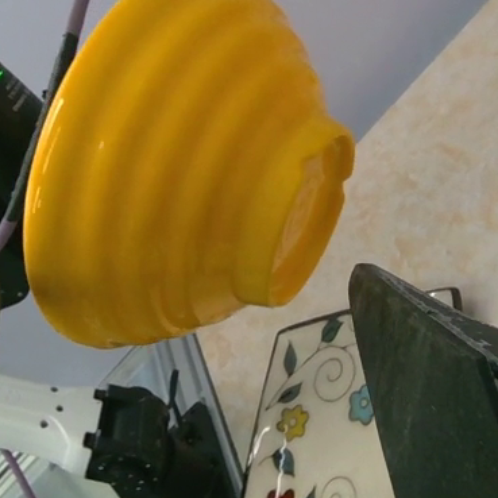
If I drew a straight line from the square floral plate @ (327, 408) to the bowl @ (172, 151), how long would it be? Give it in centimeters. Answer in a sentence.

Going straight from the square floral plate to the bowl covers 45.8 cm.

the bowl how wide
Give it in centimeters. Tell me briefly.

Measured across, the bowl comes to 8.9 cm.

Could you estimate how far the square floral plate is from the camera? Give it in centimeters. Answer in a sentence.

The photo places the square floral plate at a depth of 52.5 cm.

